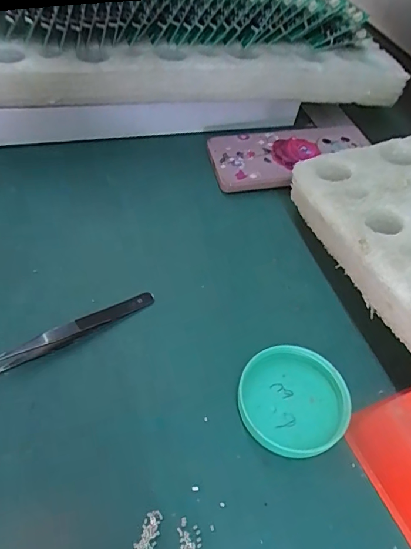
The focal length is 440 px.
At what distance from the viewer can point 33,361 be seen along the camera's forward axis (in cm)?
27.1

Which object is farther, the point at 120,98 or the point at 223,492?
the point at 120,98

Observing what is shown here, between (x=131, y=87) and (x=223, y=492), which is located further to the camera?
(x=131, y=87)

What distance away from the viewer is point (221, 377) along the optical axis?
0.899 ft

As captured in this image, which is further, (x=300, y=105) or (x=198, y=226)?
(x=300, y=105)

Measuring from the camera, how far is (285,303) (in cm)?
32.0

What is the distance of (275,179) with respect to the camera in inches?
15.35

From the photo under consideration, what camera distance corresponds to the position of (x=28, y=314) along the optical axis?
30.0 cm

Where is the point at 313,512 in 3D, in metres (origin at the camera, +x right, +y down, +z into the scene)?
(0.057, 0.127, 0.232)

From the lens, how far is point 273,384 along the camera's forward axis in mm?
272

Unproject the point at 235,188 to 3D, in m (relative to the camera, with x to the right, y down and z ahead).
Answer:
(0.027, -0.076, 0.385)

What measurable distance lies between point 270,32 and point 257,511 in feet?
1.315

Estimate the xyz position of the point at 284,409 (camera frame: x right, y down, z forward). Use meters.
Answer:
(0.048, 0.082, 0.264)

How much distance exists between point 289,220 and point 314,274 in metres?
0.055

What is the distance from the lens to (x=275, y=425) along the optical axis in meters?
0.258

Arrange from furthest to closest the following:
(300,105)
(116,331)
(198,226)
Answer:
(300,105) > (198,226) > (116,331)

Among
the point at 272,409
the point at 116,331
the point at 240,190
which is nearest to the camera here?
the point at 272,409

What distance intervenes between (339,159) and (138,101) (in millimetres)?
181

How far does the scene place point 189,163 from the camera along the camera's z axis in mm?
393

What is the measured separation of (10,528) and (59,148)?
31.4 centimetres

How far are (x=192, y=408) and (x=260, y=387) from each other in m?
0.044

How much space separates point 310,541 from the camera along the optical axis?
22.4cm

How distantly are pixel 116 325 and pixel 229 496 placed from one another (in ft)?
0.416
